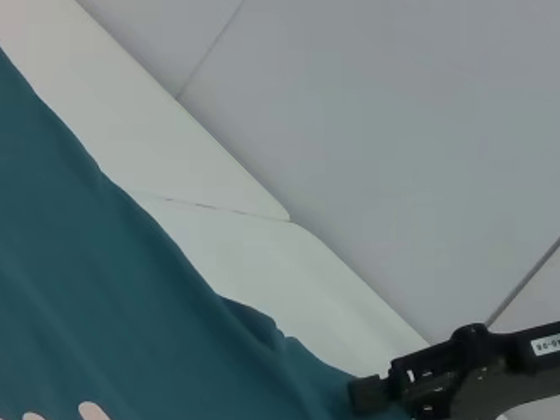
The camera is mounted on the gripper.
**How far away does the spot at pixel x=468, y=109 sit from the point where this was shot in centimetres? Return JSON.**
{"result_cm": 88.5}

**Camera distance of the spot at pixel x=225, y=145 in centimetres? Return JSON.**
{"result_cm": 99.0}

**Length of the straight line joining the spot at pixel x=468, y=109 and the spot at pixel x=298, y=342 in centimetres? Return JSON.**
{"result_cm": 33.1}

**The spot at pixel x=29, y=385 vs the spot at pixel x=252, y=281, which is nearer the lens? Return JSON.**
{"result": "spot at pixel x=29, y=385"}

